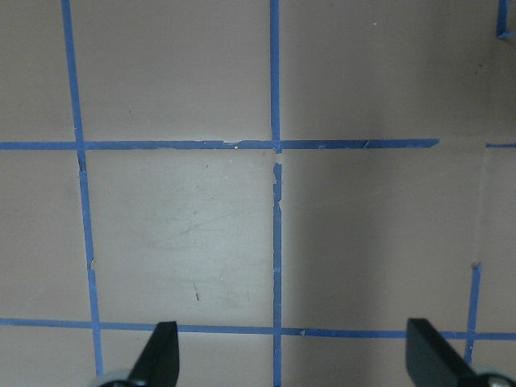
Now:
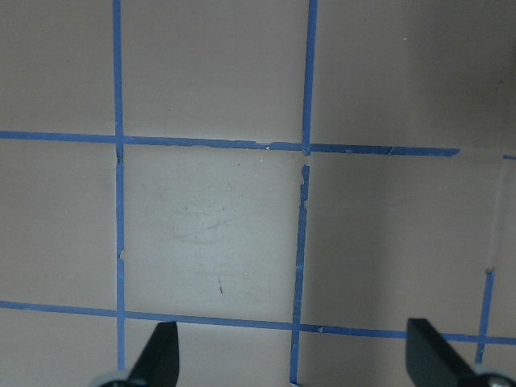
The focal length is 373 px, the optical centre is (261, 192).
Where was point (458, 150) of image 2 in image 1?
[437, 140]
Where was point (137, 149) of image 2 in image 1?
[99, 155]
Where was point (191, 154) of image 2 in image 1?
[156, 157]
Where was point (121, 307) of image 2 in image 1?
[95, 318]
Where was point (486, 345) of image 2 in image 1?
[475, 341]
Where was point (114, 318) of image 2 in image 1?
[90, 330]
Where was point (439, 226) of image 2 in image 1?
[421, 221]
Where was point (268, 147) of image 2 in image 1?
[236, 146]
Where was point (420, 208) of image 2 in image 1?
[400, 203]
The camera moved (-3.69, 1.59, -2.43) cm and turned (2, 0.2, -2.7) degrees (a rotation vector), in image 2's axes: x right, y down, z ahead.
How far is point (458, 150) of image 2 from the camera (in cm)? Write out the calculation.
In image 1: (437, 140)
Lens distortion: small
With the camera's turn undone = (437, 140) rotated by (-2, -0.2, 2.7) degrees = (437, 162)
Shift in x = 437 - 458 = -21 px
Pixels from centre = 437 - 261 = 176 px
Depth = (focal length * move right - pixels from centre * move ahead) / shift = (373 * (-3.69) - 176 * (-2.43)) / (-21) = (-1376.37 - (-427.68)) / (-21) = -948.69 / (-21) = 45.2 cm
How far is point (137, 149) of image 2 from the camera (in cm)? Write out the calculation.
In image 1: (99, 155)
Lens distortion: small
With the camera's turn undone = (99, 155) rotated by (-2, -0.2, 2.7) degrees = (100, 160)
Shift in x = 100 - 137 = -37 px
Pixels from centre = 100 - 261 = -161 px
Depth = (focal length * move right - pixels from centre * move ahead) / shift = (373 * (-3.69) - (-161) * (-2.43)) / (-37) = (-1376.37 - 391.23) / (-37) = -1767.6 / (-37) = 47.8 cm
